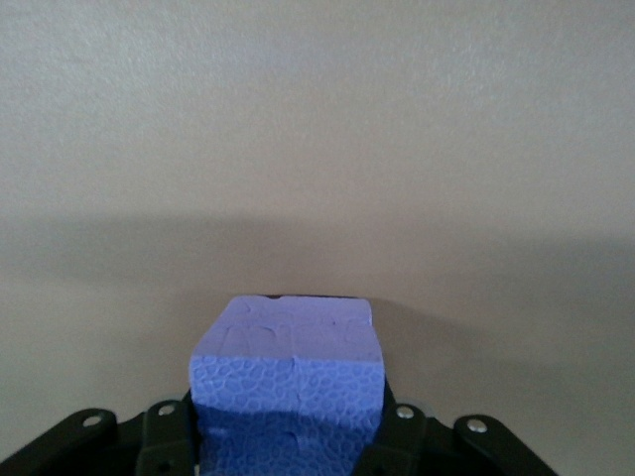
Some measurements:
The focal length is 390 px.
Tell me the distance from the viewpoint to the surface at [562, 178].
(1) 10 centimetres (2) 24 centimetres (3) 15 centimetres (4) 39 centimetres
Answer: 3
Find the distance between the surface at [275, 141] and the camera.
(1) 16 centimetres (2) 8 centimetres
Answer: 1
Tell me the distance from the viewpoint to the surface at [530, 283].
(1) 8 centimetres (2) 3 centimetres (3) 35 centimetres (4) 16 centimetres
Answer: 4
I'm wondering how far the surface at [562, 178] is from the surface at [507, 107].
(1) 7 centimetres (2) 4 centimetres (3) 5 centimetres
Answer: 2
